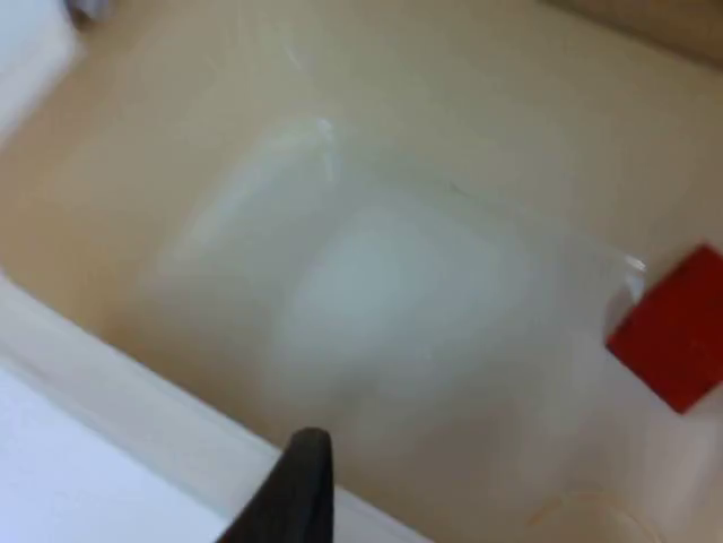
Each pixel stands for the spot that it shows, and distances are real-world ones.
what is distance between the spot at (67,79) and the spot at (705,456)
Answer:
about 329 mm
how far is it the spot at (364,444) to the spot at (285,273)
Answer:
about 106 mm
What's the range from the camera to the spot at (364,444)?
Answer:
about 336 mm
